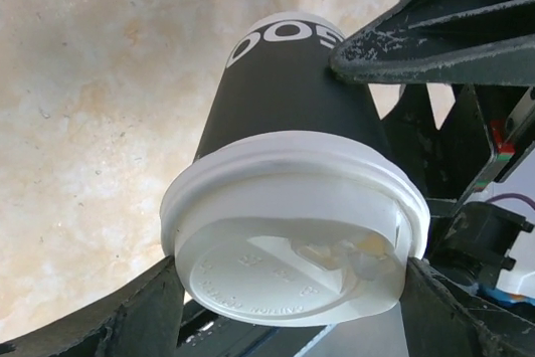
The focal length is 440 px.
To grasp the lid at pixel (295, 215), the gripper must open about 8 cm.
